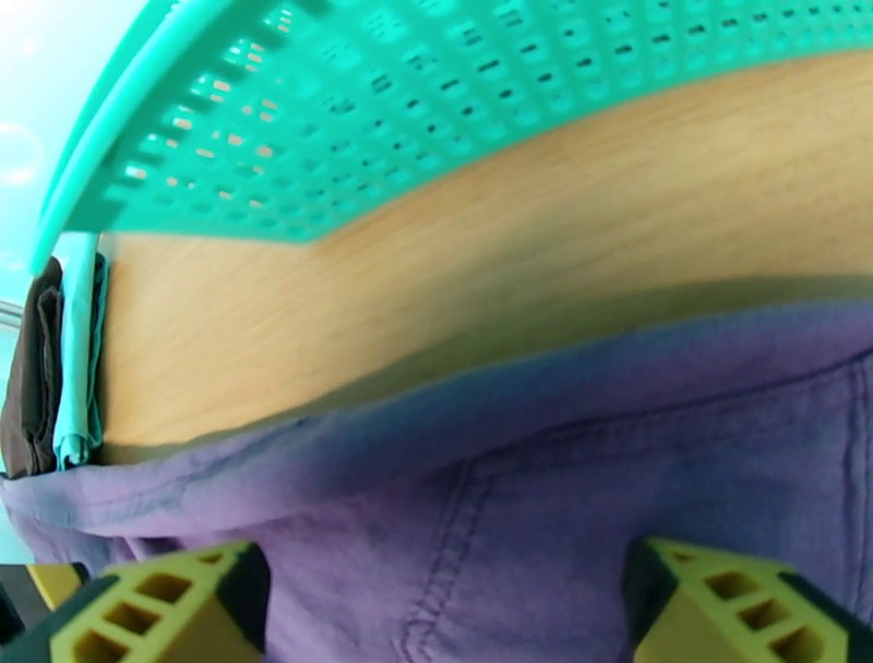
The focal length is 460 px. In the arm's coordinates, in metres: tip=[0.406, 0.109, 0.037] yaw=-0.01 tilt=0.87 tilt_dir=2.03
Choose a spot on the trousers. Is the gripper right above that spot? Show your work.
Trousers: pixel (567, 479)
Spot straight below the gripper: (499, 553)
Offset right in the image ≈ 0.019 m
Offset up in the image ≈ 0.019 m
Image right, in the arm's axes = (cos(yaw), sin(yaw)) = (cos(-0.01), sin(-0.01)) = (1.000, -0.010)
Image up, in the arm's axes = (-sin(yaw), cos(yaw)) = (0.010, 1.000)
Move = offset right × image right + offset up × image up = 0.019 × (1.000, -0.010) + 0.019 × (0.010, 1.000) = (0.019, 0.019) m
Target = tip + move = (0.406, 0.109) + (0.019, 0.019) = (0.425, 0.128) m
Length of the move = √(0.019² + 0.019²) = 0.027 m
Lined up (within 0.02 m)? 0.027 ≥ 0.02, so no
